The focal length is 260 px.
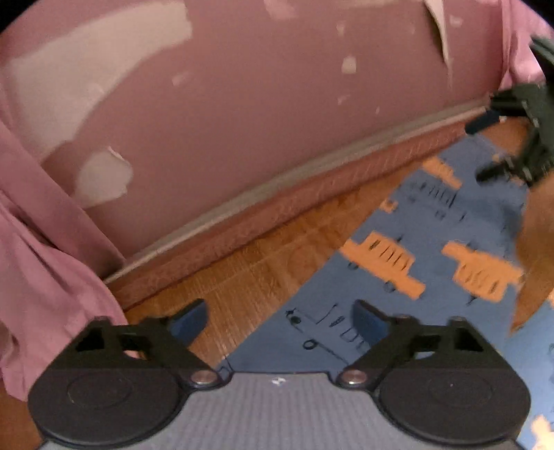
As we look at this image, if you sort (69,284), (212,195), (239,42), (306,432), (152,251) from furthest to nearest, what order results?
1. (212,195)
2. (152,251)
3. (239,42)
4. (69,284)
5. (306,432)

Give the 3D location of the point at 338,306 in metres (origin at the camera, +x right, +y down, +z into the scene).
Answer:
(0.043, 0.051, 0.184)

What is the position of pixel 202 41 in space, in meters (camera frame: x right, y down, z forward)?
(-0.081, -0.206, 0.204)

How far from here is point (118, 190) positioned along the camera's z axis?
0.257 metres

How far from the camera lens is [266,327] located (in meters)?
0.188

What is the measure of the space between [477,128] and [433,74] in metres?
0.232

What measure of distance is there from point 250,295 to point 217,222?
10.7cm

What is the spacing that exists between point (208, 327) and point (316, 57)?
0.327m

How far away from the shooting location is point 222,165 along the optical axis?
30.5cm

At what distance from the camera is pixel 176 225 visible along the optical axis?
0.997 ft

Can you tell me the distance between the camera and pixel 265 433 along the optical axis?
0.040m

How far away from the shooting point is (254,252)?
254 mm

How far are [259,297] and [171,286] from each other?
0.307 ft

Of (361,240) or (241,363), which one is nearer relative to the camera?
(241,363)

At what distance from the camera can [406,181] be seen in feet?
0.898

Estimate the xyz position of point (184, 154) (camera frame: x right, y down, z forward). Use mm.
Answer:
(-110, -96, 274)

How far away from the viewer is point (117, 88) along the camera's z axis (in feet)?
0.632

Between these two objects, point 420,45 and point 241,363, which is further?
point 420,45

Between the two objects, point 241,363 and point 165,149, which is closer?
point 241,363

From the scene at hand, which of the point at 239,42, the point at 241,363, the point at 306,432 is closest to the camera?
the point at 306,432

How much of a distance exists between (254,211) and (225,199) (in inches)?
2.10

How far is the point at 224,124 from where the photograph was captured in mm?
275

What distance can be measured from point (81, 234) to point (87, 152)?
9.0 centimetres
